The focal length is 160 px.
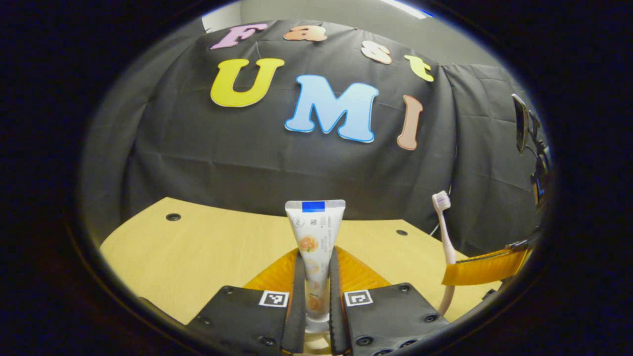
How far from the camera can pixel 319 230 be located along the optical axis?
4.45 inches

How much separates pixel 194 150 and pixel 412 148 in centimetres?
104.6

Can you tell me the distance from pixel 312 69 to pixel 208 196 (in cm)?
82.7

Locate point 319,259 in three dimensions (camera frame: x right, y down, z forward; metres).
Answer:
(0.003, 0.068, 0.111)

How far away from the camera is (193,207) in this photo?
48.1cm

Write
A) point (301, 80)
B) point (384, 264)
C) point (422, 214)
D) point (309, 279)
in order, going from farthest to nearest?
point (422, 214) > point (301, 80) > point (384, 264) > point (309, 279)

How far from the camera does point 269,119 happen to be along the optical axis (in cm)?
57.8

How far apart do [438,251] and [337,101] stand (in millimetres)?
848

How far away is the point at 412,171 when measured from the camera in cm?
69.9

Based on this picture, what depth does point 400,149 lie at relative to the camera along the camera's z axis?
0.664 m

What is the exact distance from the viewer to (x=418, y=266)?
36.6 centimetres

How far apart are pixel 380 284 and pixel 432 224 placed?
1.089m

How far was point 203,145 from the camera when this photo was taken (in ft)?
1.838

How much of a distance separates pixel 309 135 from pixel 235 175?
374 millimetres

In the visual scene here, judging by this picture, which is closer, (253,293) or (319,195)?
(253,293)

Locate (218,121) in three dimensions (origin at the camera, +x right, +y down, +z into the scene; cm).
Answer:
(-42.0, -30.4, 54.2)

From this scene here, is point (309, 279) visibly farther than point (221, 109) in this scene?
No

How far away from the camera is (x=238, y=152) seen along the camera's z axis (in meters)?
0.597

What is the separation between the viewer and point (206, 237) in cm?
34.6

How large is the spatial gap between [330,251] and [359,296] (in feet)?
0.181

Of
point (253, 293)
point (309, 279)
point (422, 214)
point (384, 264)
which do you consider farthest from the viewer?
point (422, 214)

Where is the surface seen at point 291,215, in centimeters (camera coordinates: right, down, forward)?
(-1.8, 2.7, 11.4)
